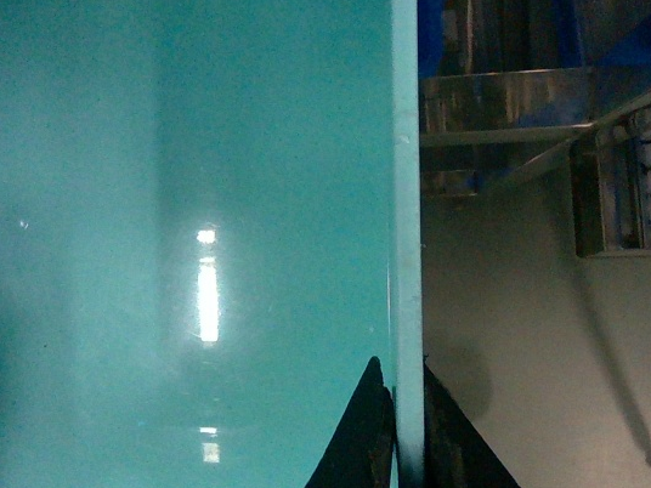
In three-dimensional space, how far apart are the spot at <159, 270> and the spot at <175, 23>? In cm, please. 9.5 cm
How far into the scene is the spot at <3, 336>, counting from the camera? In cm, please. 19.6 cm
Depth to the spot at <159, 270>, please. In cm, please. 18.9 cm
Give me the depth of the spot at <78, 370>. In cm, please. 19.1 cm
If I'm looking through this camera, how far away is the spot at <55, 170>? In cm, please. 19.6 cm
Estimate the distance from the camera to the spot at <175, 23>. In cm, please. 19.3 cm
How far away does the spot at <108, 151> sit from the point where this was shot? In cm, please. 19.4 cm
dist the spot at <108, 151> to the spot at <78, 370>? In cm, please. 8.6 cm
